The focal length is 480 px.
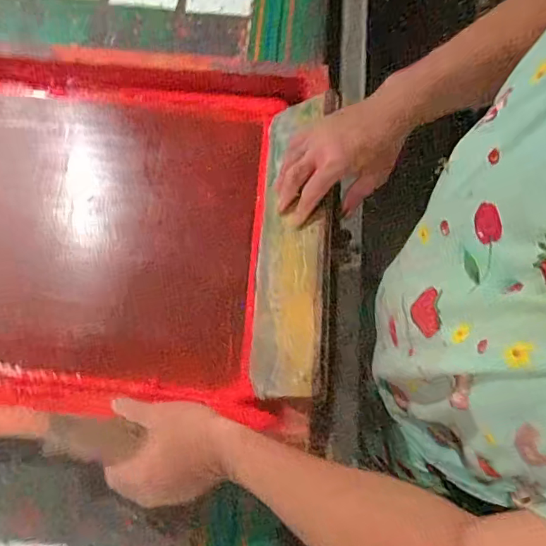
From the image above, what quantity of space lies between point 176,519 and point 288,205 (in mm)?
383

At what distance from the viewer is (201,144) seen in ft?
2.332

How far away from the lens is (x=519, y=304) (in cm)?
28.8

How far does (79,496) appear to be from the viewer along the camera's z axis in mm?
539

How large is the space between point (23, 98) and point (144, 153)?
0.192 metres

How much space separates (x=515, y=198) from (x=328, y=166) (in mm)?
257

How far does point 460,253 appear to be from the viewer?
0.361 metres

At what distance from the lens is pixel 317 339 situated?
529mm

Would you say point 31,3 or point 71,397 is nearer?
point 71,397

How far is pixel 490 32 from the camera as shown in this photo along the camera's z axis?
1.584 feet

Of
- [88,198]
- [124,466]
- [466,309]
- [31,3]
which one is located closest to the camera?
[466,309]

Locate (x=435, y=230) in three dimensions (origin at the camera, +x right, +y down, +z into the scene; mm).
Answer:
(135, -35, 397)

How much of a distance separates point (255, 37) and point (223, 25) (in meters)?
0.054

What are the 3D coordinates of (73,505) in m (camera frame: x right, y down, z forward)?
(-0.223, 0.261, 0.535)

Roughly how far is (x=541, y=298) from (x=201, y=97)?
566 mm

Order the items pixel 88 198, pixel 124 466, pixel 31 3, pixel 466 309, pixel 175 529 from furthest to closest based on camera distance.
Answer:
1. pixel 31 3
2. pixel 88 198
3. pixel 175 529
4. pixel 124 466
5. pixel 466 309

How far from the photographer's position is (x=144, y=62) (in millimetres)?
684

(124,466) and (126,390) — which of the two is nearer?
(124,466)

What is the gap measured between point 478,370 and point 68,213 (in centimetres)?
57.3

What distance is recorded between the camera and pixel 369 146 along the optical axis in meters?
0.529

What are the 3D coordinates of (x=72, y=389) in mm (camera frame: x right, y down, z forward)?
(-238, 138, 566)

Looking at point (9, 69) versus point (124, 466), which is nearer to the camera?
point (124, 466)

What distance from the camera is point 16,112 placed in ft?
2.278
